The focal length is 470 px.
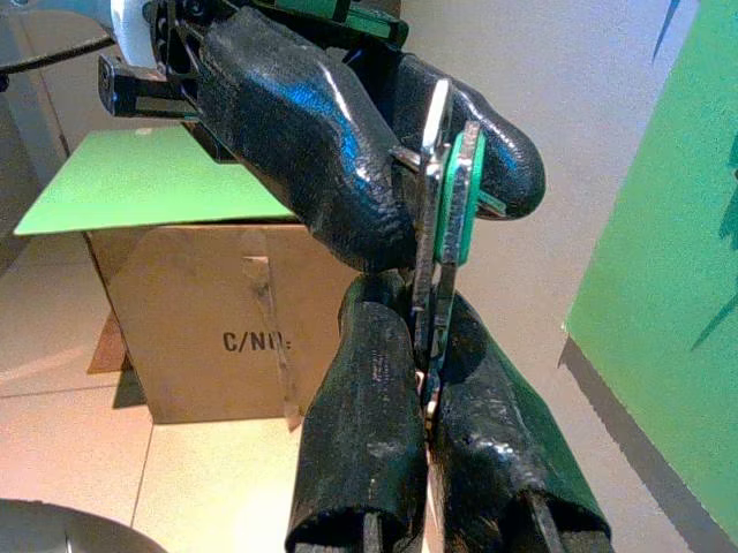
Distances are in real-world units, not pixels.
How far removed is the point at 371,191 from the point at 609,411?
1.147 feet

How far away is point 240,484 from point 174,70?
0.917m

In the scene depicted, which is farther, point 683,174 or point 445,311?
point 683,174

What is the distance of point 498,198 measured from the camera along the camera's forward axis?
0.312 feet

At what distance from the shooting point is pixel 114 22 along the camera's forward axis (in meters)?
0.130

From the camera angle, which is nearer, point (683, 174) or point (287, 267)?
point (683, 174)

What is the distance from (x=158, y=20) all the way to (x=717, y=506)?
337mm

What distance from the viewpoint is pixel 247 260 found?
0.778 m

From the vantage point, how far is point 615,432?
342 mm

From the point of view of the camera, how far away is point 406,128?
0.120 meters

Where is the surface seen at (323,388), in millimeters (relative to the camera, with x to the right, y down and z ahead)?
(-6, 17, 68)

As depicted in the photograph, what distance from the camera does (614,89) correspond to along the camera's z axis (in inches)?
12.71

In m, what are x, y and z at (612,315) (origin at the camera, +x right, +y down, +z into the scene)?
(0.173, 0.030, 0.320)

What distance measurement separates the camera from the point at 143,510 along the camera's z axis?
2.757 feet

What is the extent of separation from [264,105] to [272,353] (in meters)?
0.836

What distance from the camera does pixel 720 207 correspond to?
0.237 m
